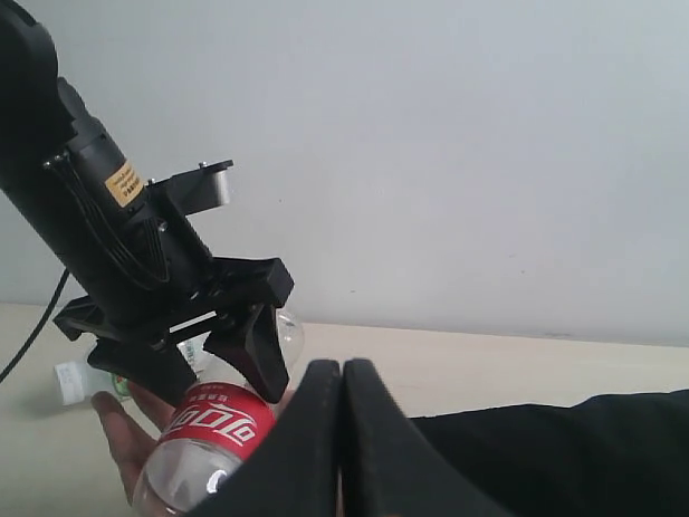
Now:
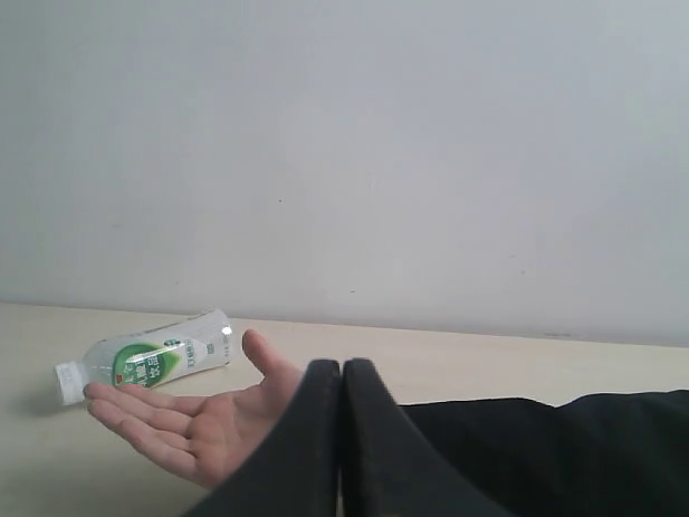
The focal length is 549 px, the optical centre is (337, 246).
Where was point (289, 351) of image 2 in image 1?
[290, 350]
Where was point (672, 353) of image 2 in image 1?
[672, 352]
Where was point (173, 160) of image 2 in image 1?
[173, 159]
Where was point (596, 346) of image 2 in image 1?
[597, 345]
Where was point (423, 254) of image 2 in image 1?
[424, 253]
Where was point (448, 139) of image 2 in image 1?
[448, 138]
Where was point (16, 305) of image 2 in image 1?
[15, 305]
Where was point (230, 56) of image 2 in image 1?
[230, 55]
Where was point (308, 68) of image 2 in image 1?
[308, 67]
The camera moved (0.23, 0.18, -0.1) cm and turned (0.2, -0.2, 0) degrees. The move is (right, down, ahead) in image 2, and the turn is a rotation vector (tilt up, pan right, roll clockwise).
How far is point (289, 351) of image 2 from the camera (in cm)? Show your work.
Same point in image 1: (290, 350)
Lens distortion: small
With the camera's turn undone = (290, 350) rotated by (-0.2, 0.2, 0) degrees = (292, 352)
Parallax in x = 292 - 289 = 3 px, too small to triangulate
Depth by eye: about 65.8 cm
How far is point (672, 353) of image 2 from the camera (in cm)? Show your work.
Same point in image 1: (672, 352)
Lens distortion: small
With the camera's turn undone = (672, 352) rotated by (-0.2, 0.2, 0) degrees = (675, 354)
Parallax in x = 675 - 672 = 3 px, too small to triangulate
Depth by eye: about 64.2 cm
